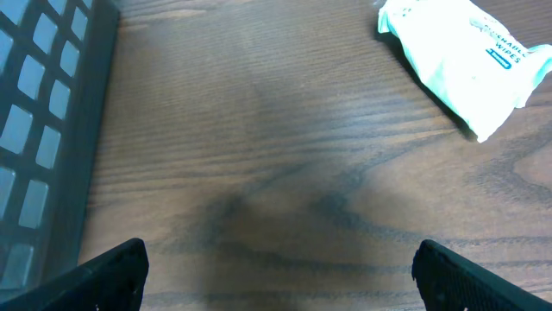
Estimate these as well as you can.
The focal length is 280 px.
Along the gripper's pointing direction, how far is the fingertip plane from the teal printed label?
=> About 11.1 cm.
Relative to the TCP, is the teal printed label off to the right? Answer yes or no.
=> Yes.
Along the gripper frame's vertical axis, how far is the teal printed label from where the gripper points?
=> Up: 5.1 cm.
